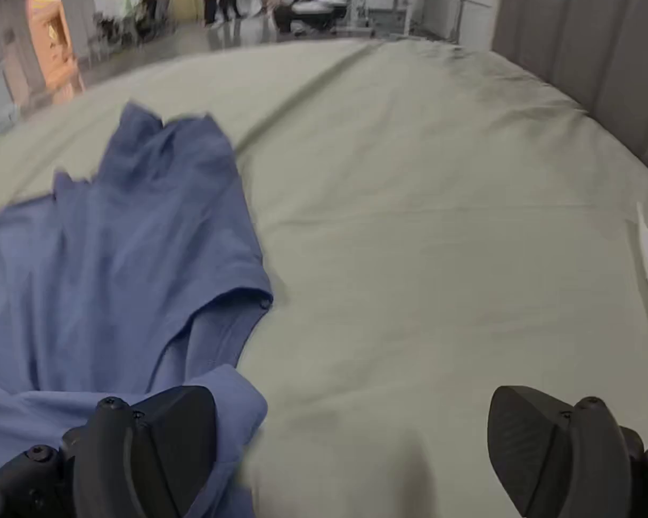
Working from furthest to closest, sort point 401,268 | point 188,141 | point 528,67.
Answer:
point 528,67
point 188,141
point 401,268

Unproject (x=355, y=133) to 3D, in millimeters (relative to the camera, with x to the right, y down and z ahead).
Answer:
(34, -143, 326)

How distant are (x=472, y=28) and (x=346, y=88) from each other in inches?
105.68

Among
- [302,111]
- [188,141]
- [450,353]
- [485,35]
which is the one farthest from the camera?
[485,35]

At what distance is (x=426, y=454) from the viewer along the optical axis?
12.9cm

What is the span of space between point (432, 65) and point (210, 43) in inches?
162.56

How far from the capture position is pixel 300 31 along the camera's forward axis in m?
2.838

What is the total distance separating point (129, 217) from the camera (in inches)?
9.88

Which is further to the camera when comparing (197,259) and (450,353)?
(197,259)

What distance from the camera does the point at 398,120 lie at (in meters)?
0.347

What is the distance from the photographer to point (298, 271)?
20.8cm

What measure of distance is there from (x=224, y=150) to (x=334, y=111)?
0.535ft

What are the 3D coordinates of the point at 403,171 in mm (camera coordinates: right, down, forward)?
(76, -85, 276)

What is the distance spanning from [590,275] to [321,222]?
0.230 m

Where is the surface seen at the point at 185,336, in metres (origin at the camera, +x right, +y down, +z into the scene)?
(-0.091, 0.050, 0.182)

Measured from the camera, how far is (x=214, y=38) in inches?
141.10

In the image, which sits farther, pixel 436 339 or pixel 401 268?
pixel 401 268

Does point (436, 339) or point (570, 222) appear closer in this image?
point (436, 339)

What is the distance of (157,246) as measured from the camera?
0.734 feet

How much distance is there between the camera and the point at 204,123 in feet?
1.025

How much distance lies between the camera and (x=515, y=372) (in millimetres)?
150

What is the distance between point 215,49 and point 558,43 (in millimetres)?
3734
